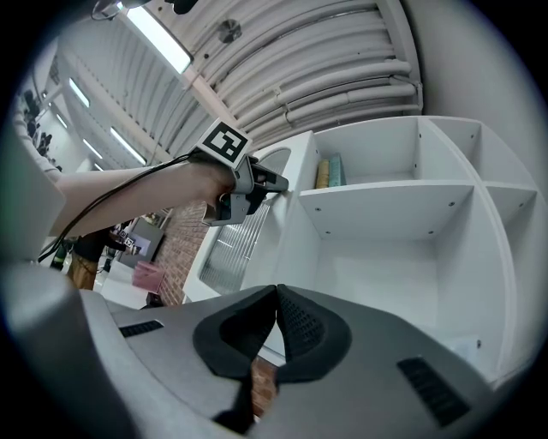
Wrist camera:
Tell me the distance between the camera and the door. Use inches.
12.7
